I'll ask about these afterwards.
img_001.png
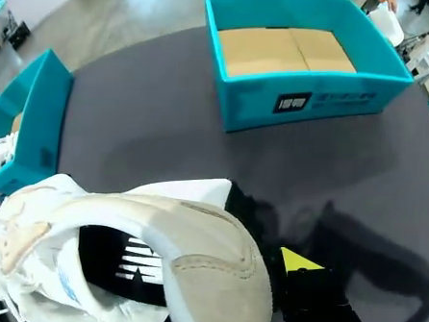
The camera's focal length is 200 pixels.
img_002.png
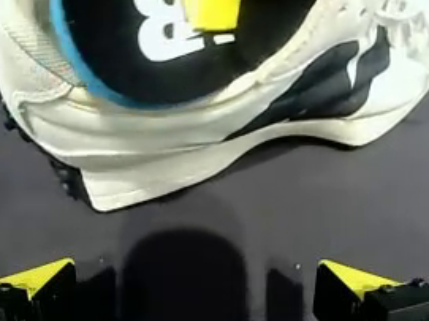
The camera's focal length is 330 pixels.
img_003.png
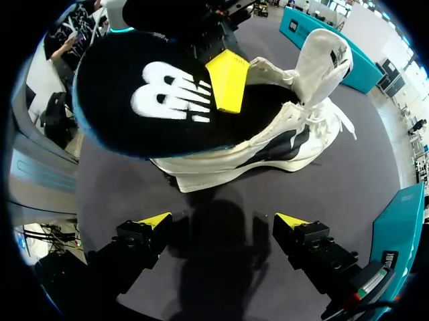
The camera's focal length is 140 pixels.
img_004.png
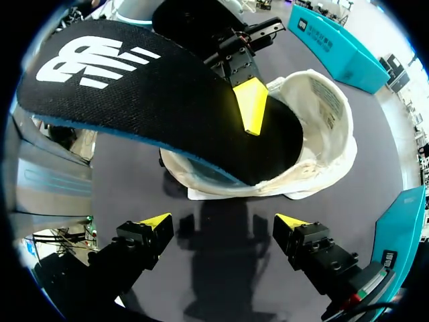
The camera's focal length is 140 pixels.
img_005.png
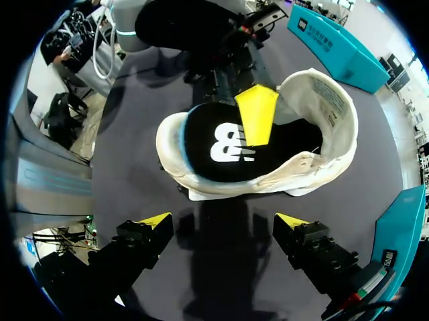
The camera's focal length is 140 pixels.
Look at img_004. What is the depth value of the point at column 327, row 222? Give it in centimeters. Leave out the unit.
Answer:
18
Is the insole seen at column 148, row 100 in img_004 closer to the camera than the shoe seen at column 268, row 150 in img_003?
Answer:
Yep
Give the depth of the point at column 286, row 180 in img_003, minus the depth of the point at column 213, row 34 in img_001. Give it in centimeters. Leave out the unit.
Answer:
-7
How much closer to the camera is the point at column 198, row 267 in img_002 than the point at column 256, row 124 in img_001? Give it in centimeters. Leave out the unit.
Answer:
17
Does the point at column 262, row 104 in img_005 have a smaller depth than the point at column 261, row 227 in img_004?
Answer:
Yep
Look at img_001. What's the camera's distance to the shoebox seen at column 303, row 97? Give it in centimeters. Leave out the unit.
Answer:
28
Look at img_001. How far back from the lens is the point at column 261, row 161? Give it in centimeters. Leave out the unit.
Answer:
34
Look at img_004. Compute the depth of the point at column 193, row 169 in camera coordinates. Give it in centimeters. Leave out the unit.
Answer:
11
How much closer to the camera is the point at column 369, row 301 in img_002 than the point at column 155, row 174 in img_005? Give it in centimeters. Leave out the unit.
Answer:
13
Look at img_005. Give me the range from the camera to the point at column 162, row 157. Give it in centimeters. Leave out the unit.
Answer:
9
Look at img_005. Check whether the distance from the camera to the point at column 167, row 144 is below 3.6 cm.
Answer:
Nope
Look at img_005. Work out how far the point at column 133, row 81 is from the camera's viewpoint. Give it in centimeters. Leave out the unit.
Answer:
26
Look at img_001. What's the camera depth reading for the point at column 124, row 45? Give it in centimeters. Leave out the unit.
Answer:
47
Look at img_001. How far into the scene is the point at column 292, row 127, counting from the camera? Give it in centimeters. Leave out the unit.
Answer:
36
